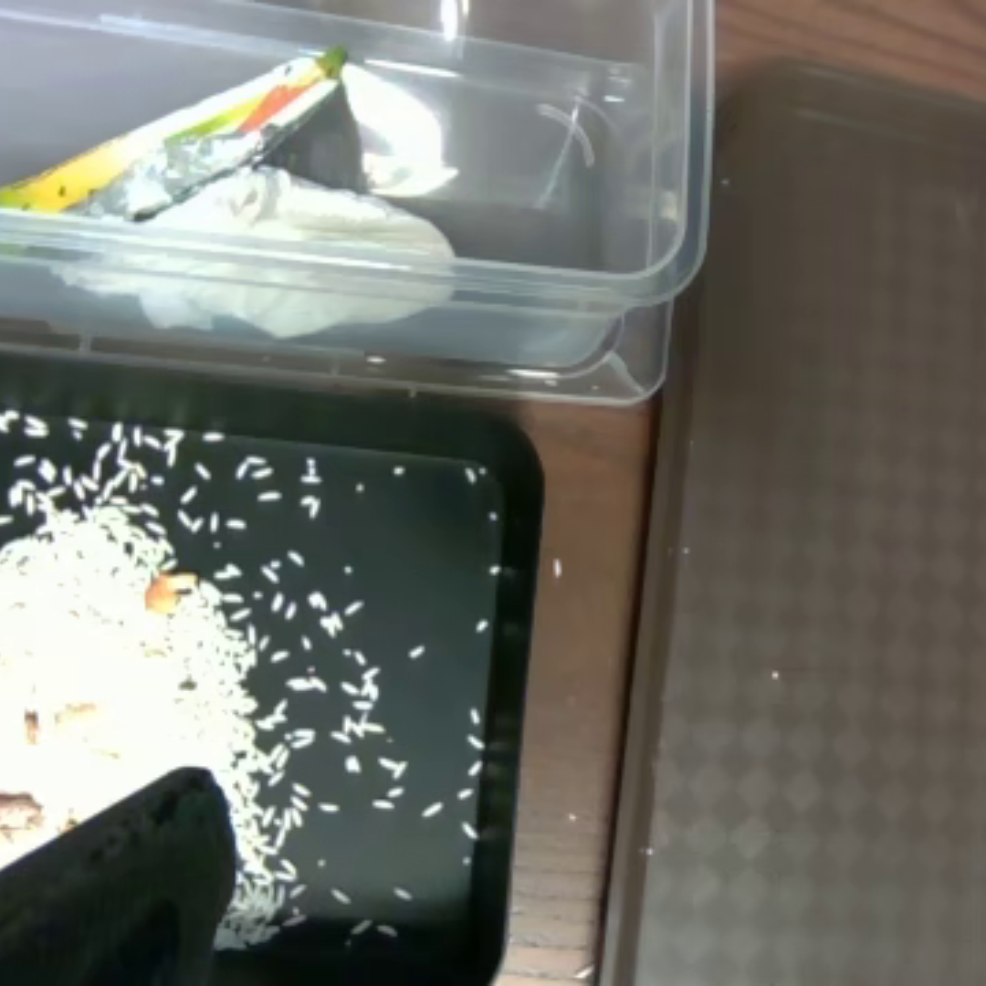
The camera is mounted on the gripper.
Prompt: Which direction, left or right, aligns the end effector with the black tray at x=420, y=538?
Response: left

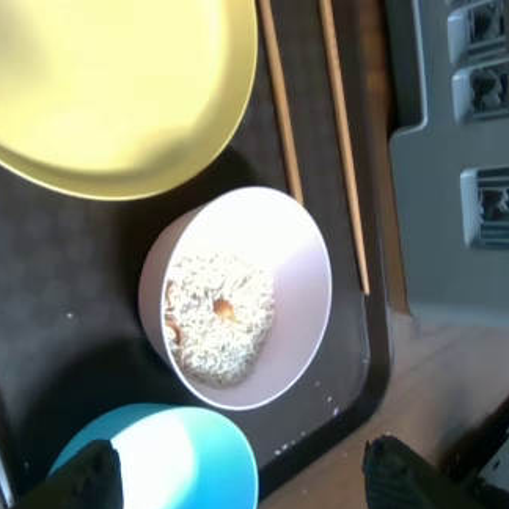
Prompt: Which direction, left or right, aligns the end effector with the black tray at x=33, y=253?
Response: left

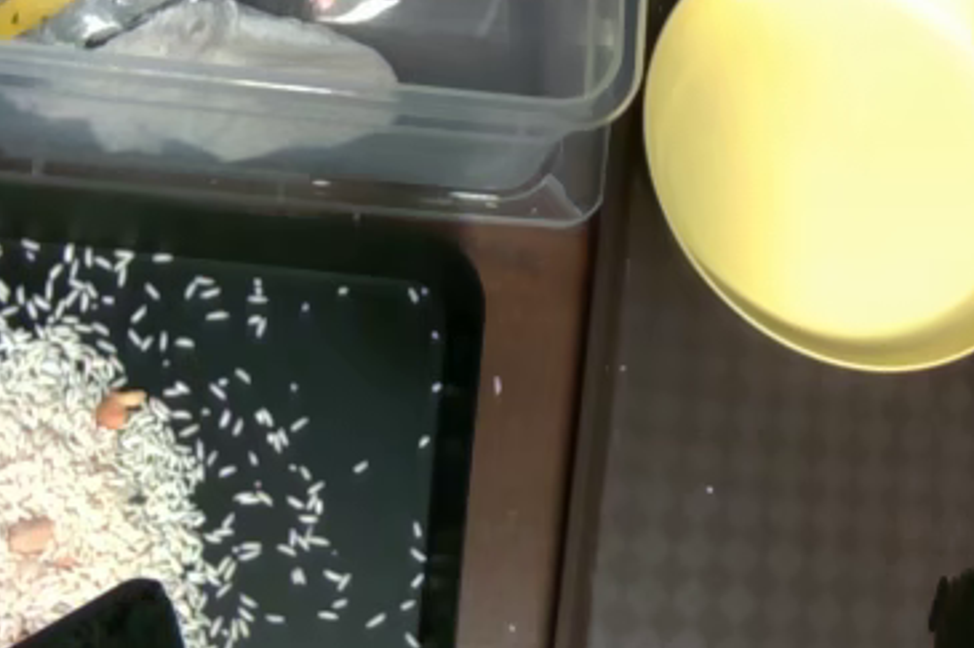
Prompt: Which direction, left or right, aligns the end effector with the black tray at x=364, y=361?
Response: left

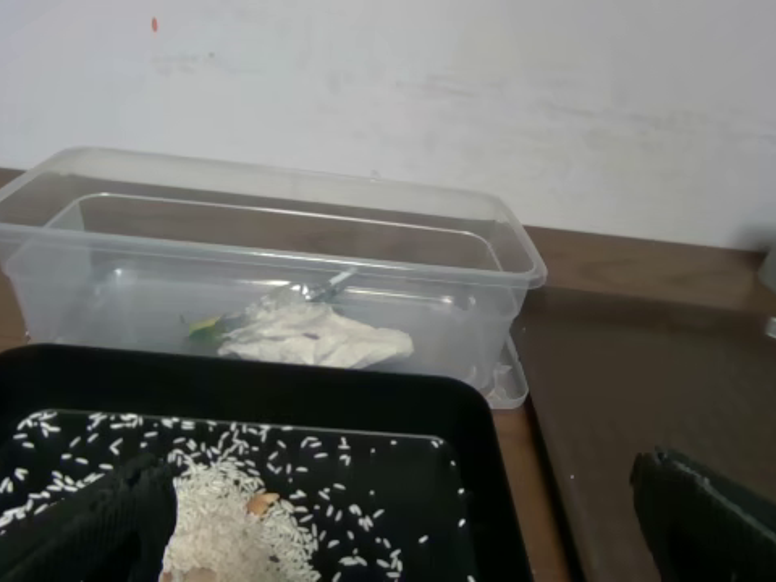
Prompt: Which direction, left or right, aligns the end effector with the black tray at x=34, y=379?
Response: left

